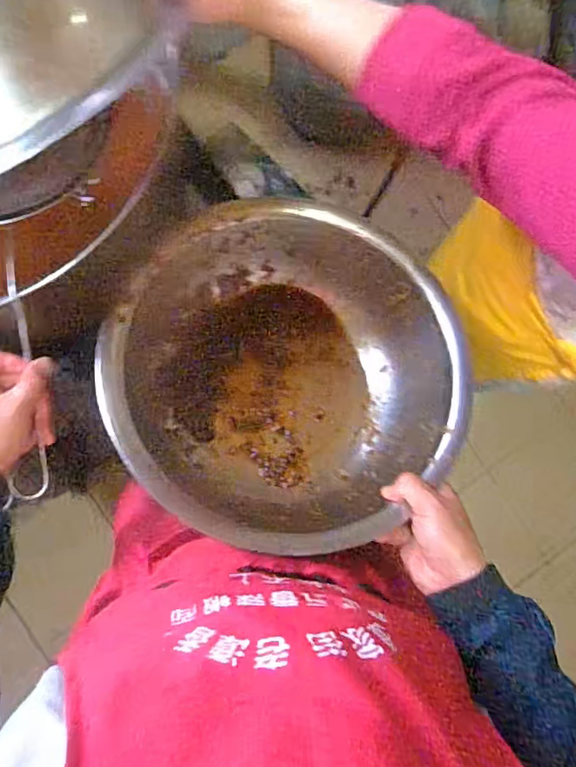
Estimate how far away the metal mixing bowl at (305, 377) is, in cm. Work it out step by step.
Opposite edges: (93, 377), (471, 377)
Physical size ≈ 37.5 cm
Size in the image = 471 − 93 = 378 px
Focal length ≈ 550 px
Distance = focal length × physical size / size in the image = 550 × 37.5 / 378 = 54.6 cm
